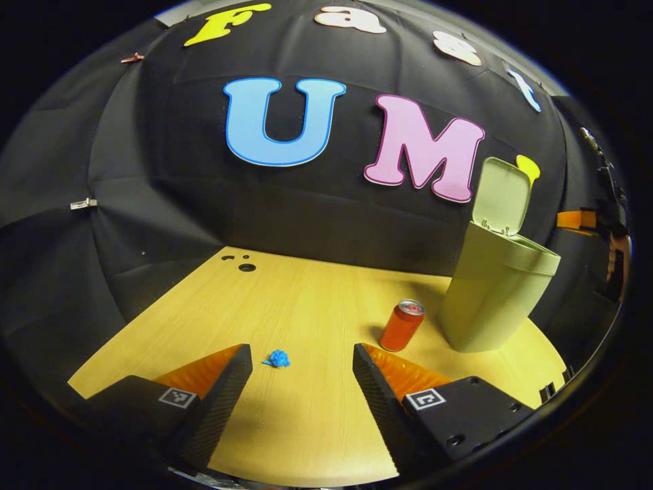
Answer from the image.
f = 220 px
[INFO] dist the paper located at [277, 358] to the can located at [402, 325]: 9.1 inches.
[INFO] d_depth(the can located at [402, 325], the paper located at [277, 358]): 2.0 inches.
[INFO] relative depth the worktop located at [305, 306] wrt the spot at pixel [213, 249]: -8.5 inches.
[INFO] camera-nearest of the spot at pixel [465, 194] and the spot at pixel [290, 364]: The spot at pixel [290, 364].
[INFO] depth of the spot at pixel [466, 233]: 17.2 inches.
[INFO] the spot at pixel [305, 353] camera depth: 13.9 inches.
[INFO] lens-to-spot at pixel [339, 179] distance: 22.9 inches.
